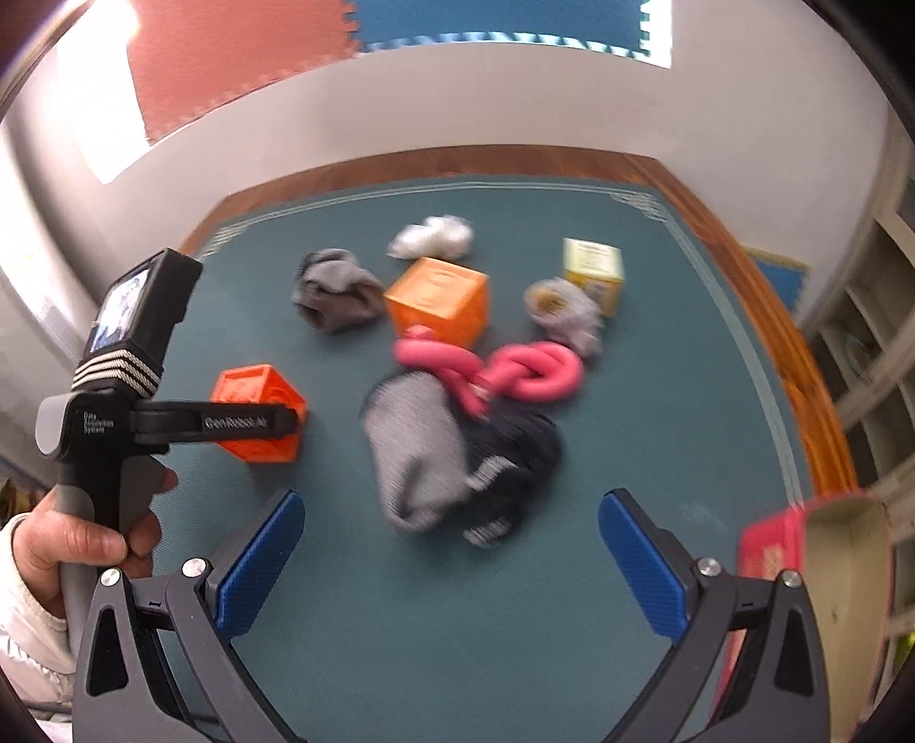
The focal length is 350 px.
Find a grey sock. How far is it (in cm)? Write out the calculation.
Position in the image: (408, 422)
Edges: (375, 461), (463, 440)
Size in the image = √((463 − 375)² + (461 − 440)²) = 90 px
Actual size ≈ 5.1 cm
Depth = focal length × actual size / size in the image = 350 × 5.1 / 90 = 19.8 cm
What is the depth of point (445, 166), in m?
0.507
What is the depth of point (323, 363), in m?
0.292
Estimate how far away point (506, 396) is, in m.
0.251
